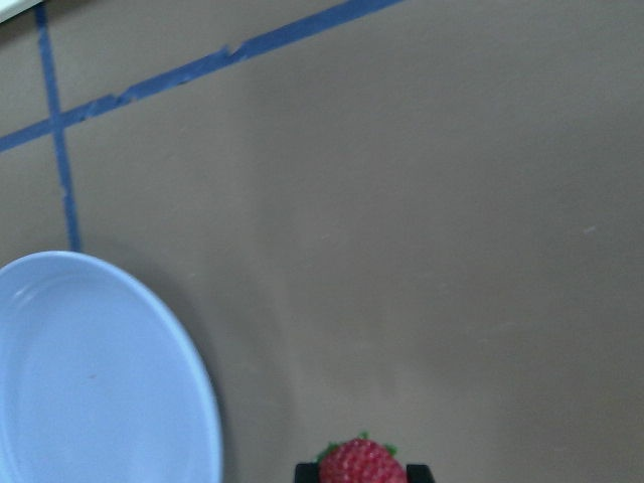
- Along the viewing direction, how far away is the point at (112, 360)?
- 27.0 cm.
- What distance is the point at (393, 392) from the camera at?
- 21.6 cm.
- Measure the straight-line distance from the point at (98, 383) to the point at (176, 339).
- 8.7 cm.
